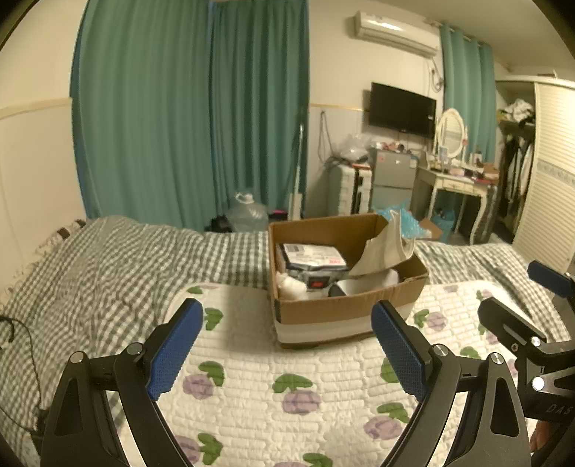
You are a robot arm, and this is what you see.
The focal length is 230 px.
> What's the as-the-crow-flies distance from the white soft roll at (x=292, y=286) to the white garment at (x=383, y=249)? No need to be exact.
5 inches
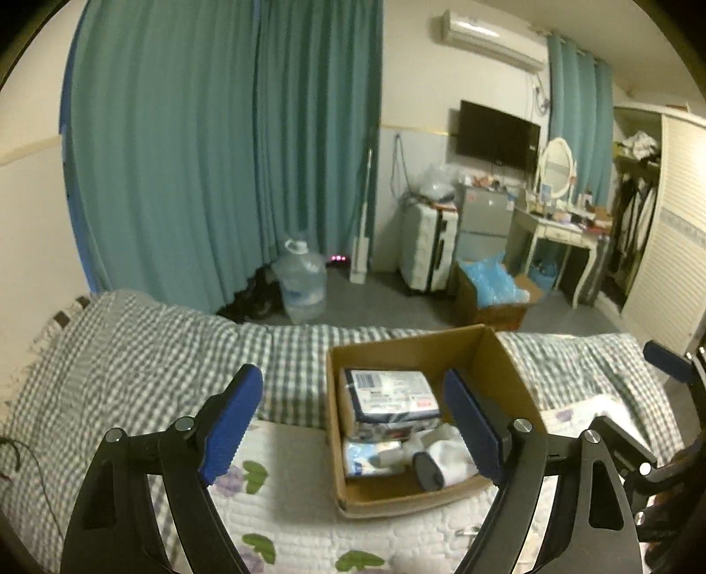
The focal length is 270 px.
> What's the as-the-crow-flies distance from the suitcase at (x=422, y=251) to the checked bedspread at (x=133, y=344)? No need to be exact.
63 inches
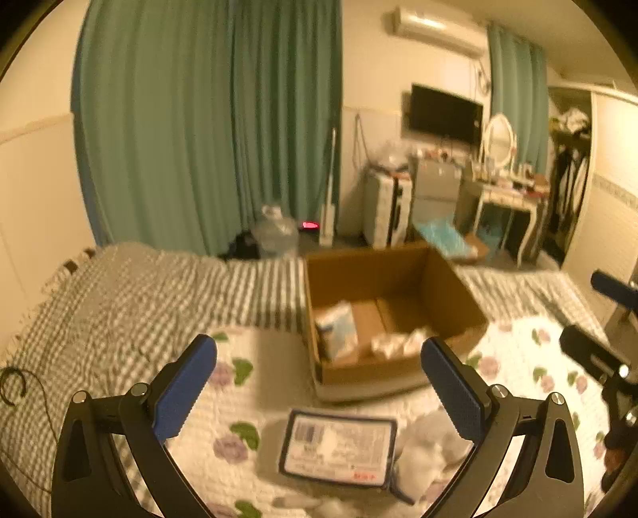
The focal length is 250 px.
> What's the as-the-crow-flies distance from the labelled wipes pack at (x=339, y=448) to the surface at (x=177, y=274)? No need to be exact.
19 inches
